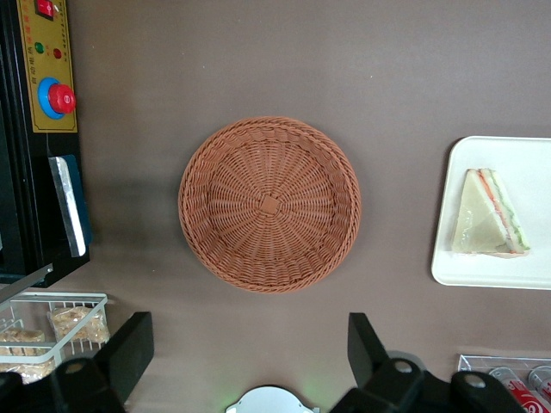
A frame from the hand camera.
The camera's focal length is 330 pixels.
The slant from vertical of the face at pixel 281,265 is 48 degrees.
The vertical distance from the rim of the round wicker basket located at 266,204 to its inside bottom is 0.05 meters.
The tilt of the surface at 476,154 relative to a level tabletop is 1 degree.
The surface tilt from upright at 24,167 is 41 degrees.
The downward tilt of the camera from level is 75 degrees.
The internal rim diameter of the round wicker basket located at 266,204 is 0.27 meters.
